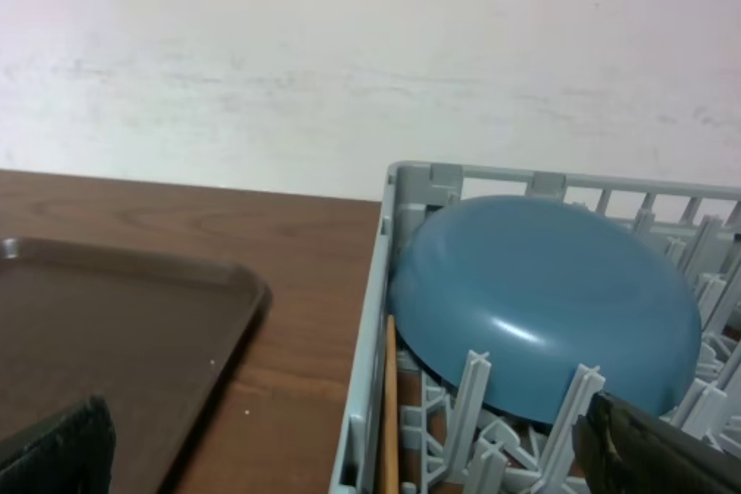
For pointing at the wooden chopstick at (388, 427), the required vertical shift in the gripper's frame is down.
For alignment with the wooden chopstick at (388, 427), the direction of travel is right.
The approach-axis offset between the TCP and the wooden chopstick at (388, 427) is 12.0 cm.
